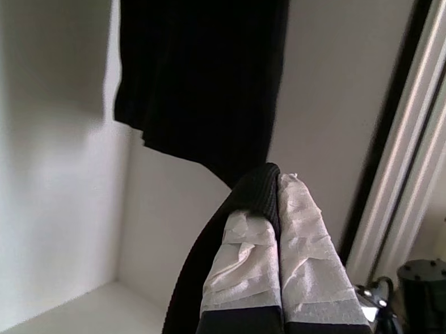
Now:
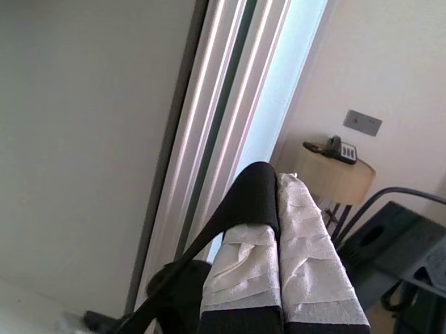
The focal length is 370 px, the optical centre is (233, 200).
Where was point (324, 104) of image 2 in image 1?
out of view
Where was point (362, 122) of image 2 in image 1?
out of view
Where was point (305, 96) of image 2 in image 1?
[444, 171]
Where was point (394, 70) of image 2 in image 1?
out of view
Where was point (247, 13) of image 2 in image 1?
[426, 126]
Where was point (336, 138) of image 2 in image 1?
out of view
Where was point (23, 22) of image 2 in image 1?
hidden
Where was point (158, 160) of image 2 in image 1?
[342, 239]
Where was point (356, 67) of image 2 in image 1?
out of view
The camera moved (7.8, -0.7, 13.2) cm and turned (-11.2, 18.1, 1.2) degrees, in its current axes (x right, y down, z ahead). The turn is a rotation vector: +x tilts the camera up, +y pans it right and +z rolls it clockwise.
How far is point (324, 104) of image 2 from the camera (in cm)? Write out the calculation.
Same point in image 1: out of view, so can't triangulate
Depth by eye ≈ 209.3 cm
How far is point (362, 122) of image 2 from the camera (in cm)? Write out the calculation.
Same point in image 1: out of view, so can't triangulate
Depth by eye ≈ 208.1 cm
